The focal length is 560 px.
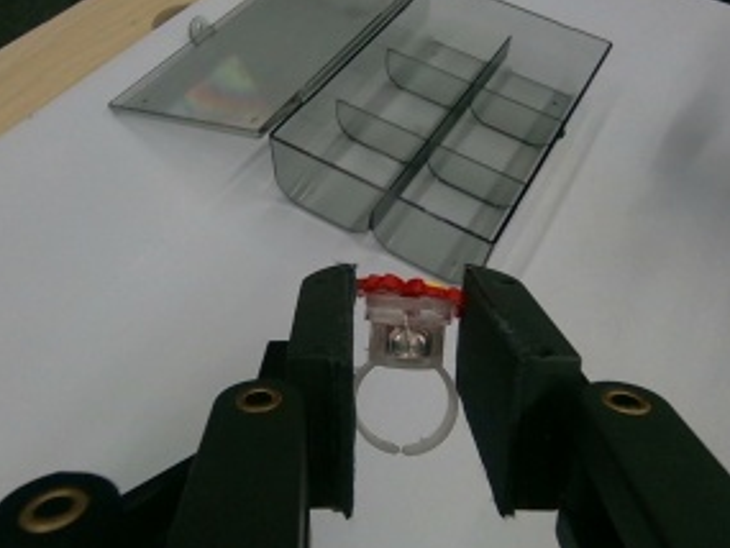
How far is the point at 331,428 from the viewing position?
77mm

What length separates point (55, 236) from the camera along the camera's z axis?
0.289m

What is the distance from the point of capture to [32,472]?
22.7 cm

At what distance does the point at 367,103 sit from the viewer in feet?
1.141

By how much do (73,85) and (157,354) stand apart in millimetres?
204

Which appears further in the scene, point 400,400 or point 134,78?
point 134,78

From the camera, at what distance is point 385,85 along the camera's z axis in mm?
357

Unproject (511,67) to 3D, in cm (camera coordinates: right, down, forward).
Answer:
(10.0, -14.1, 38.0)

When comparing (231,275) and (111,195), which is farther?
(111,195)

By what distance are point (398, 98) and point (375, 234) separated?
0.378ft

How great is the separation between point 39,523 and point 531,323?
67 millimetres

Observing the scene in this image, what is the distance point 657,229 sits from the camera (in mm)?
317

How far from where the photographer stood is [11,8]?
154.1 cm

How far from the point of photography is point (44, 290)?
0.273 metres

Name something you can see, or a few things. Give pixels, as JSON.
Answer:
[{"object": "smoky clear plastic compartment box", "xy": [444, 137]}]

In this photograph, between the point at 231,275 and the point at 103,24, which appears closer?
the point at 231,275

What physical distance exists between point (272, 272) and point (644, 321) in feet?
0.630

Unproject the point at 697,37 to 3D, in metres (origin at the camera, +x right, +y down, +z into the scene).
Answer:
(0.250, -0.178, 0.418)
